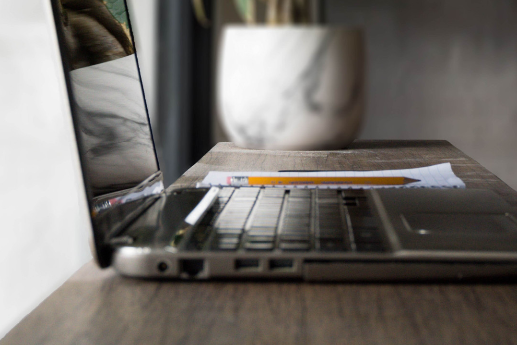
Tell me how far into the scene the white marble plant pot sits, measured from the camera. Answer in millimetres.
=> 839 mm
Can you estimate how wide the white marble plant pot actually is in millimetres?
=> 148 mm
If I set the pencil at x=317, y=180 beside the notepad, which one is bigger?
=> the notepad
